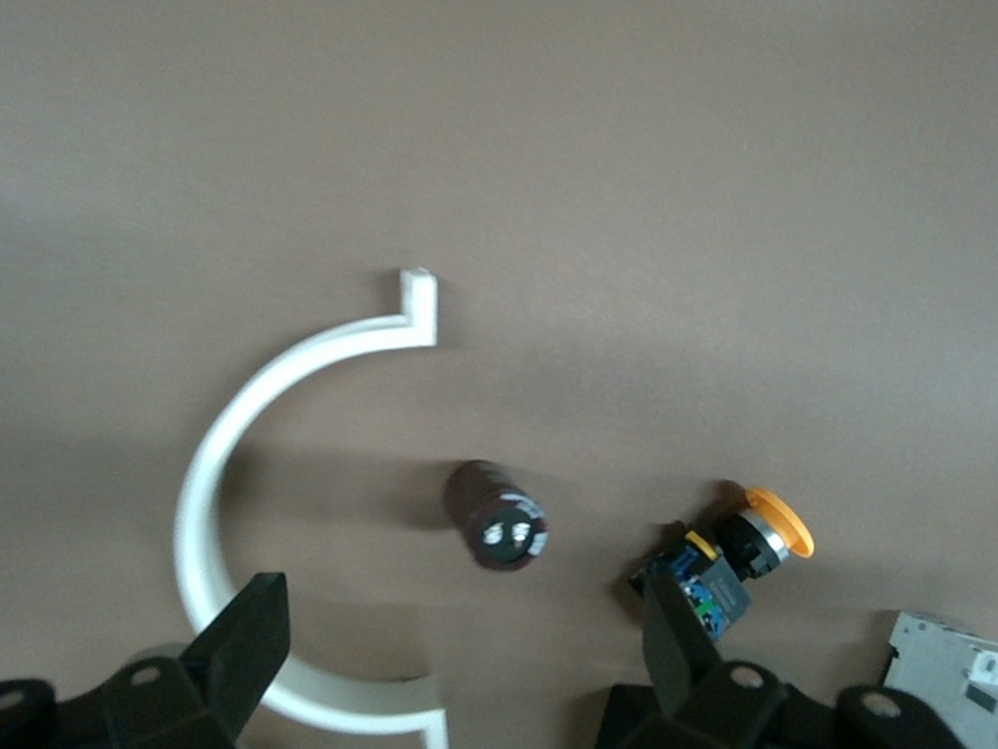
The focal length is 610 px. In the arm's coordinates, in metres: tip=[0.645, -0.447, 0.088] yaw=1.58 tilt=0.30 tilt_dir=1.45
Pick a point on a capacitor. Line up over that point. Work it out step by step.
Capacitor: at (499, 515)
Where the gripper would land: (416, 508)
Gap right in the image ≈ 0.022 m
Gap up in the image ≈ 0.010 m
Image right, in the arm's axes = (cos(yaw), sin(yaw)) = (cos(1.58), sin(1.58)) = (-0.009, 1.000)
Image up, in the arm's axes = (-sin(yaw), cos(yaw)) = (-1.000, -0.009)
Move = gap right × image right + gap up × image up = 0.022 × (-0.009, 1.000) + 0.010 × (-1.000, -0.009) = (-0.010, 0.022) m
Goal = tip + move = (0.645, -0.447) + (-0.010, 0.022) = (0.635, -0.425) m
Length of the move = √((-0.010)² + 0.022²) = 0.024 m
Lined up already (within 0.02 m)? 0.024 ≥ 0.02, so no
